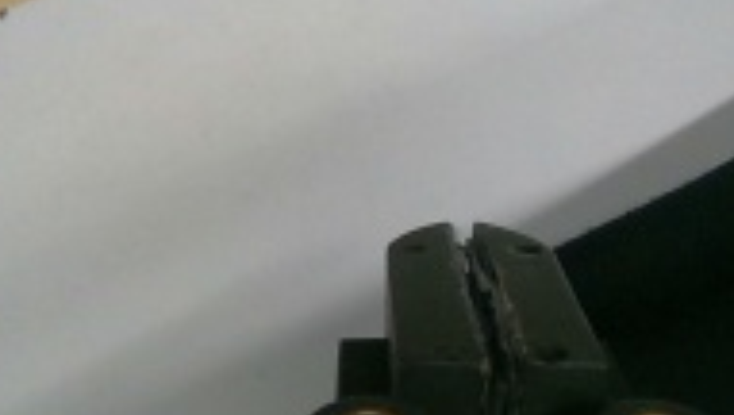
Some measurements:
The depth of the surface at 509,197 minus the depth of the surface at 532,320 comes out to 0.130 m.
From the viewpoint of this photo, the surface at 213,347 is 0.189 m away.
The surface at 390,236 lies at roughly 0.207 m from the camera.
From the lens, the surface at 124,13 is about 0.236 m away.
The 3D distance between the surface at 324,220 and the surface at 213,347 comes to 0.042 m.
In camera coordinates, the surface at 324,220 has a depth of 0.208 m.
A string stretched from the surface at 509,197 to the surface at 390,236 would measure 0.033 m.
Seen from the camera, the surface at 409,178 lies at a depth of 0.215 m.
